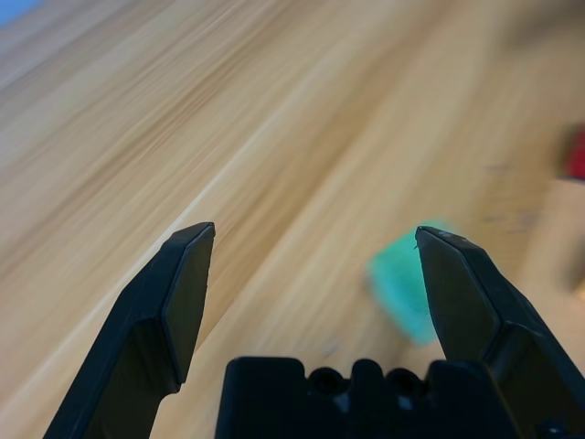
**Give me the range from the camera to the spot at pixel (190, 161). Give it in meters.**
0.302 m

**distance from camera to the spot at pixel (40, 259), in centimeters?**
27.6 cm

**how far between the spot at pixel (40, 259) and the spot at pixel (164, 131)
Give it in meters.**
0.151 m

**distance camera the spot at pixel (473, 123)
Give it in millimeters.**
250 mm

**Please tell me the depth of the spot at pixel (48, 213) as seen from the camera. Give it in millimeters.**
308 mm

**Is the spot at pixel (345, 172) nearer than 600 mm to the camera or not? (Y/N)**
Y

